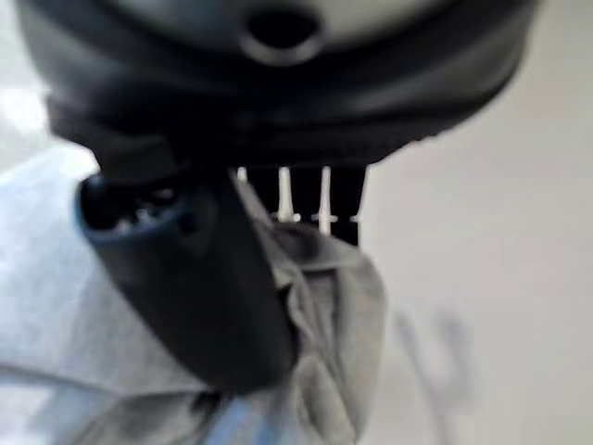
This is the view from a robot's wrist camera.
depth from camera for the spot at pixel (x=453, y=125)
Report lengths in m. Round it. around 0.06 meters
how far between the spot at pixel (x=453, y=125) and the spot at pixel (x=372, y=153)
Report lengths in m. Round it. around 0.02 meters
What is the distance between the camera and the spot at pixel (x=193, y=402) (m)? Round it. around 0.09 meters
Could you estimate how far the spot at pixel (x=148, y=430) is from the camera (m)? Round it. around 0.09 meters
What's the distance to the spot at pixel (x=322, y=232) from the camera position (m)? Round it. around 0.12 meters
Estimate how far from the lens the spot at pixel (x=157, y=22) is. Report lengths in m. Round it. around 0.04 meters
